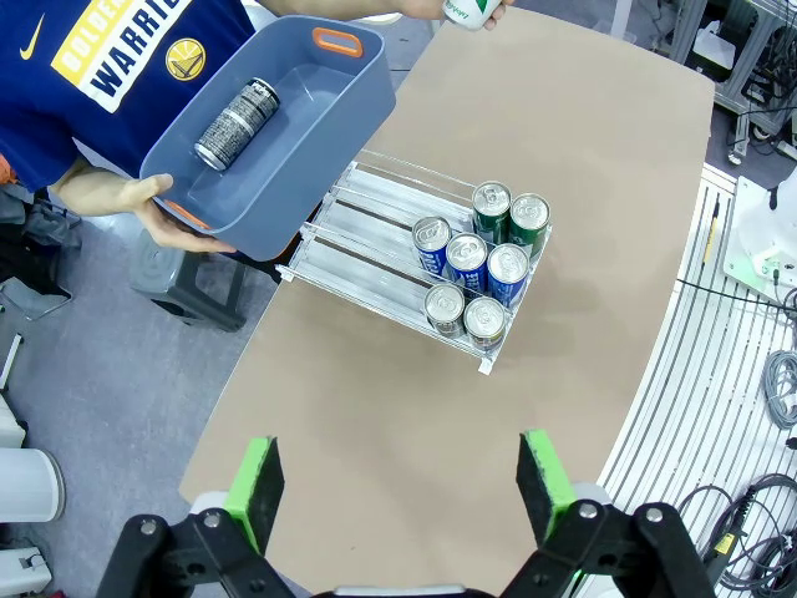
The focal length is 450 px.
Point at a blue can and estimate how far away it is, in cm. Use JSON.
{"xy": [466, 254], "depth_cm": 55.1}
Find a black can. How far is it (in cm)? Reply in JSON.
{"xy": [255, 105], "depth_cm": 48.6}
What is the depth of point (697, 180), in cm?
65.4
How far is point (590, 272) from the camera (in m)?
0.655
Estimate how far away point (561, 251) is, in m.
0.672
